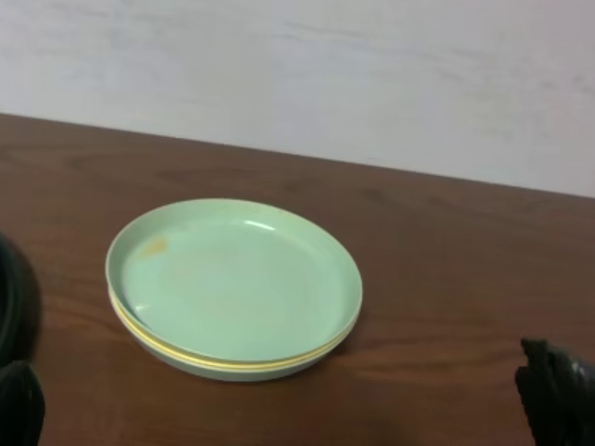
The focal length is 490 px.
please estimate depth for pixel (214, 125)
60.1 cm

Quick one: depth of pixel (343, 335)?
32.2 cm

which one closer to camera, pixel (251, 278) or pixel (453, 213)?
pixel (251, 278)

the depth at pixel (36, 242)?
38.6 cm

